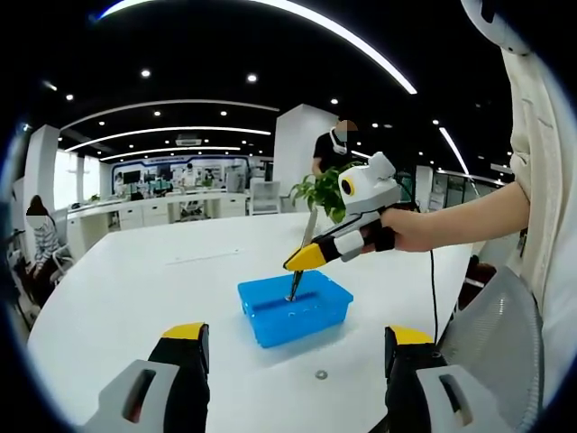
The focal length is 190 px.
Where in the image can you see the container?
(297, 309)

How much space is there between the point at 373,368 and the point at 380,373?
1.4 cm

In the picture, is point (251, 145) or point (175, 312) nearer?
point (175, 312)

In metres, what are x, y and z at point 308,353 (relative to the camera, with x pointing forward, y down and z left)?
(0.238, 0.172, -0.014)

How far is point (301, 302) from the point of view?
36.0 cm

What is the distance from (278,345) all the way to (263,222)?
0.837 m

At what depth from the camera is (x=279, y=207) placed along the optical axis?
3077 mm

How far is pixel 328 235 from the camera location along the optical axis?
238 millimetres

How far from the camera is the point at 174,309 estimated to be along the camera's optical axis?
28.8cm

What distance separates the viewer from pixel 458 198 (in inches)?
159.03

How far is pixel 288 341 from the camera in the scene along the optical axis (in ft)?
0.840

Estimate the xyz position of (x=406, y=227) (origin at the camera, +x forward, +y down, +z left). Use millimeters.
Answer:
(222, -9, -141)

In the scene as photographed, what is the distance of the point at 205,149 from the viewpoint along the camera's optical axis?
186.31 inches

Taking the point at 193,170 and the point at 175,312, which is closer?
the point at 175,312

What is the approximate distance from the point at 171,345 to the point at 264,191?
3003mm

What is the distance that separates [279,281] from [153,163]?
238.46 inches

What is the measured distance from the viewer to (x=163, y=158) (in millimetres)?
4239

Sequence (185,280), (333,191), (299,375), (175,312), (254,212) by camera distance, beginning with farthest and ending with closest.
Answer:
(254,212) → (333,191) → (185,280) → (175,312) → (299,375)
